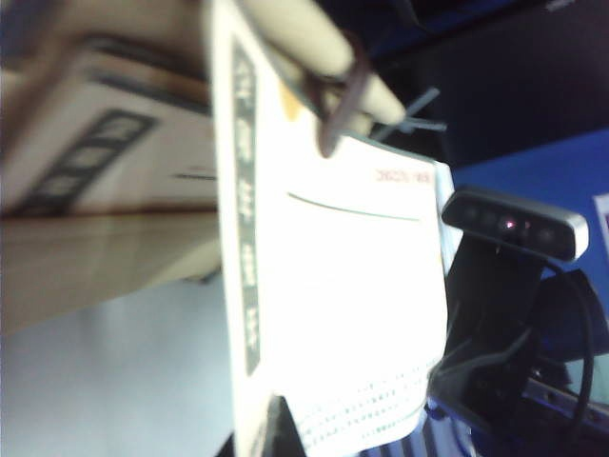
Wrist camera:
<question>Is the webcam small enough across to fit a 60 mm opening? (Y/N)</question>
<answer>Y</answer>
